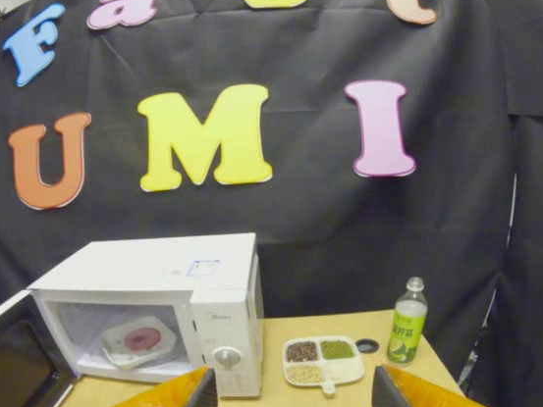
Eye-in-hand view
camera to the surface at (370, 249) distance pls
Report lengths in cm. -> ~82.3 cm
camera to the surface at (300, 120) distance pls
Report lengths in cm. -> ~79.9 cm
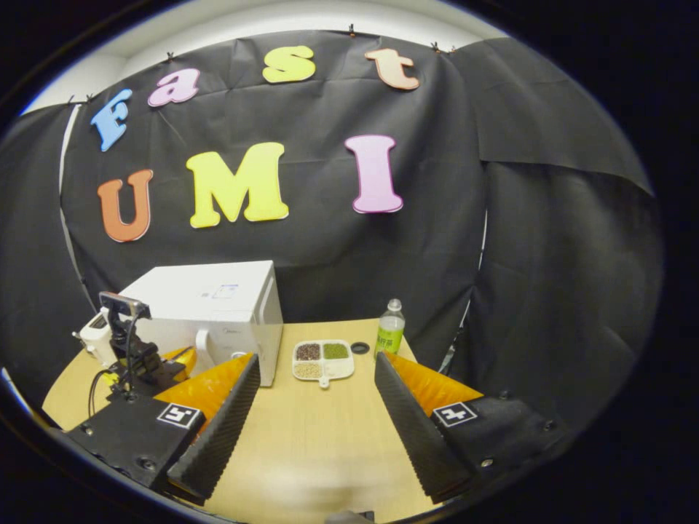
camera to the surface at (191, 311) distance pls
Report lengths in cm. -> ~36.5 cm
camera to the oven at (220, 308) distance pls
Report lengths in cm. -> ~38.7 cm
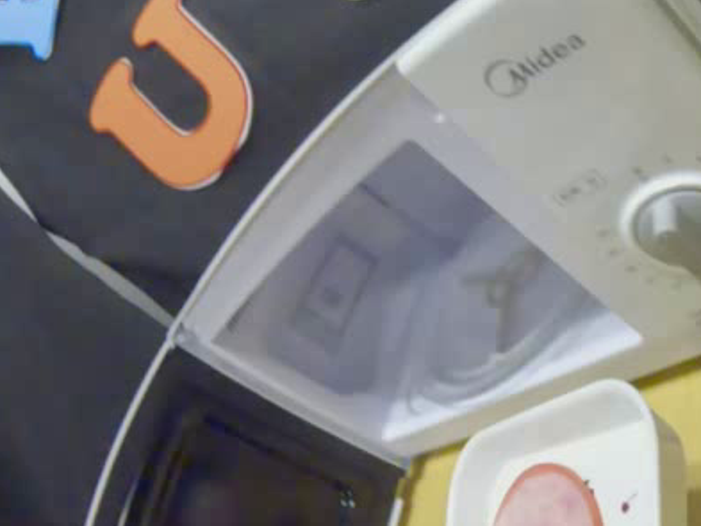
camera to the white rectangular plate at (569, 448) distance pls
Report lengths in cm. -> ~19.6 cm
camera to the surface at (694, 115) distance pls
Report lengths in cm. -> ~14.9 cm
